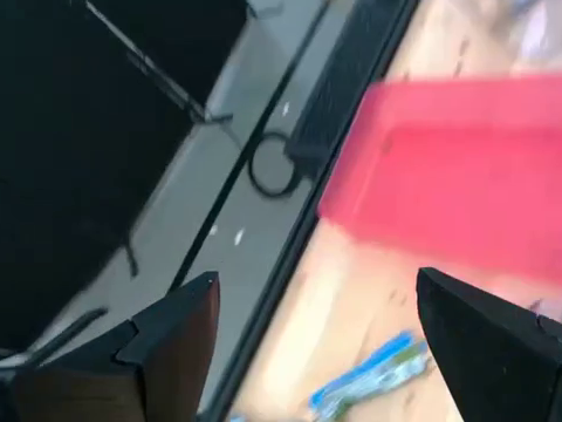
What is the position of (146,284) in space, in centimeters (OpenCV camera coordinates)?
(-68.8, 37.6, 193.5)

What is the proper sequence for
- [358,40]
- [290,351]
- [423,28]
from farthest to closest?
[358,40], [423,28], [290,351]

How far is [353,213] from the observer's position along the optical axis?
1.498ft

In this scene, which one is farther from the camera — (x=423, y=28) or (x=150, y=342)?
(x=423, y=28)

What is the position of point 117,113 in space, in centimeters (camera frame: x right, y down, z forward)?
(-86.1, -51.5, 199.3)

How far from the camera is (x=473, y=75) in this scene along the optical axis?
46.7 centimetres

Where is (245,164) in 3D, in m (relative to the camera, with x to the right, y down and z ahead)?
(-0.182, -0.235, 1.940)

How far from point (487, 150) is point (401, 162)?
0.095 meters

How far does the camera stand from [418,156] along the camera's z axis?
457 millimetres

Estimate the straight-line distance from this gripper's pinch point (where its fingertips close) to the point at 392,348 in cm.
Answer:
28.2

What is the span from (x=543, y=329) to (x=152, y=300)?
1.963 metres

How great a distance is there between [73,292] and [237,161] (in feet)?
3.907

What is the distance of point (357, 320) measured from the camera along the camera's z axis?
1.323ft

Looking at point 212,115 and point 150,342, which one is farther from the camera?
point 212,115

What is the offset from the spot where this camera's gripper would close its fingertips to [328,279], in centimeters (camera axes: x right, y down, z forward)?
(4.5, 6.0, 33.3)

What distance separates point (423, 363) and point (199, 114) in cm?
220.4

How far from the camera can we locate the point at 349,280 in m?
0.429

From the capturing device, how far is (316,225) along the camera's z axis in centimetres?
48.6

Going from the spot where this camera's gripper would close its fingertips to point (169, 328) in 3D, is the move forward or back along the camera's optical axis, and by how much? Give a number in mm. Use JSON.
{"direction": "back", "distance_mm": 39}

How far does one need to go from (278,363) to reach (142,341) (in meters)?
0.391

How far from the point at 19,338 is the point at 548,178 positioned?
2444 mm

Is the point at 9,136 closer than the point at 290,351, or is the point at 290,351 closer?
the point at 290,351

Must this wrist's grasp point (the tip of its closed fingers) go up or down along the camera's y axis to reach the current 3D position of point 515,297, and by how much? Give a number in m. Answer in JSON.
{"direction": "down", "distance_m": 0.057}

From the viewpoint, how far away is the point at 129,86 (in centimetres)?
199.9

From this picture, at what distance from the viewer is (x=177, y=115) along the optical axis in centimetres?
224.1

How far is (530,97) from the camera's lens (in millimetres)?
374

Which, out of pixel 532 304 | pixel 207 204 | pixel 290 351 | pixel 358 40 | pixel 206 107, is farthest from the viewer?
pixel 206 107
